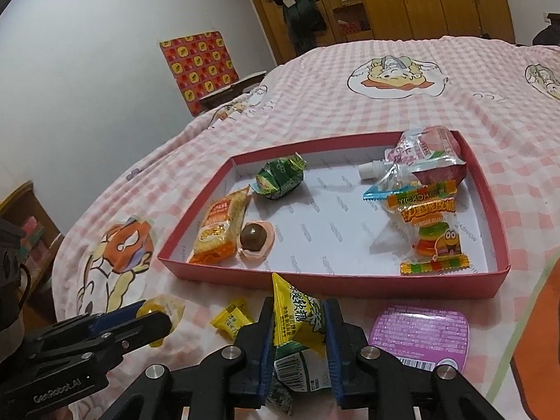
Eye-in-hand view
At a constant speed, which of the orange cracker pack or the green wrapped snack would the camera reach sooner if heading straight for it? The green wrapped snack.
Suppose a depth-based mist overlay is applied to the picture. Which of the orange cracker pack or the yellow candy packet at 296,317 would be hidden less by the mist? The yellow candy packet.
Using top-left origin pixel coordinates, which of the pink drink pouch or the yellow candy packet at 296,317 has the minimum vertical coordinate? The pink drink pouch.
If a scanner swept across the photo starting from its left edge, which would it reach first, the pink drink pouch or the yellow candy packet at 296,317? The yellow candy packet.
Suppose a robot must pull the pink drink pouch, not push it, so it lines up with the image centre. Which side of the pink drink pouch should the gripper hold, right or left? Left.
